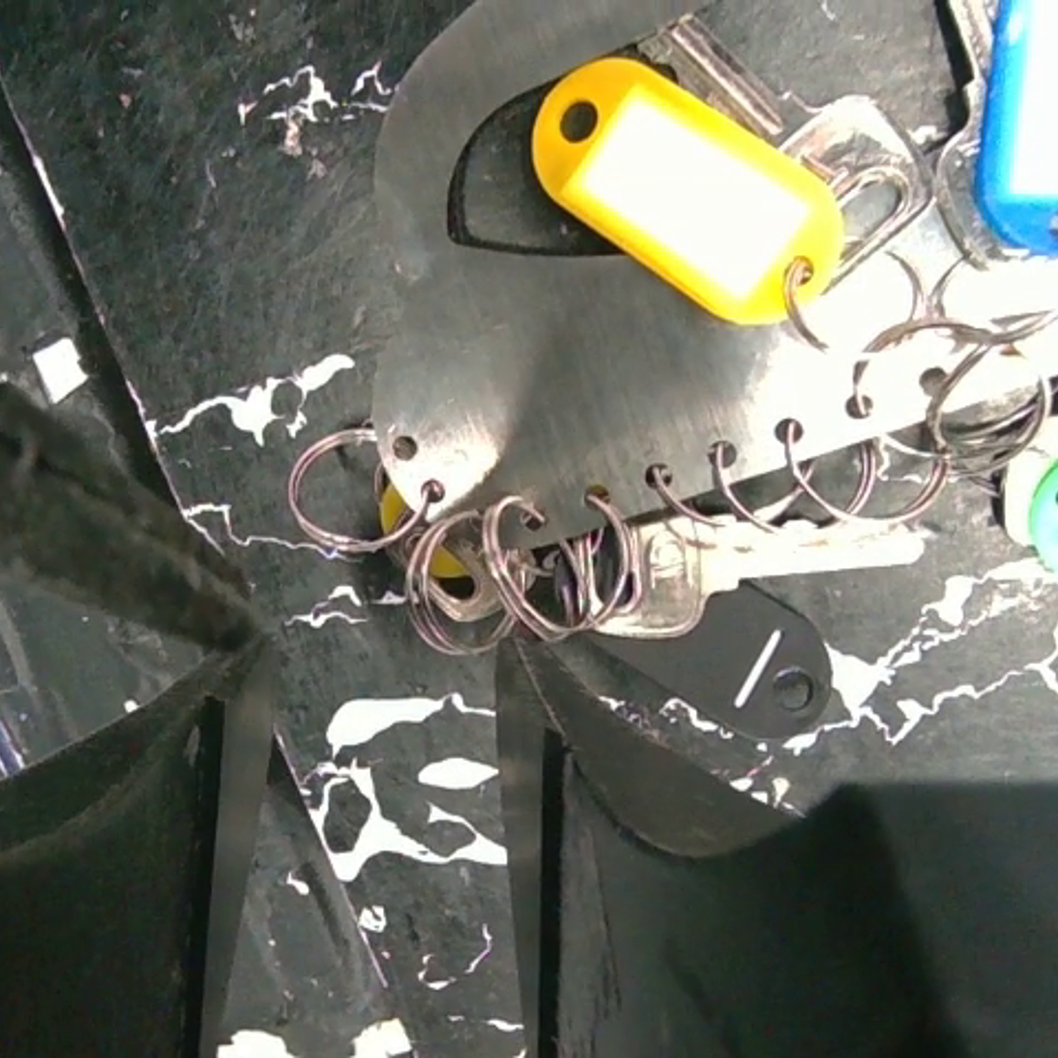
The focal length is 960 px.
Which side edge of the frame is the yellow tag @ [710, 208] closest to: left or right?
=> right
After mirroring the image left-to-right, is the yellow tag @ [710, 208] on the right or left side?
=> left
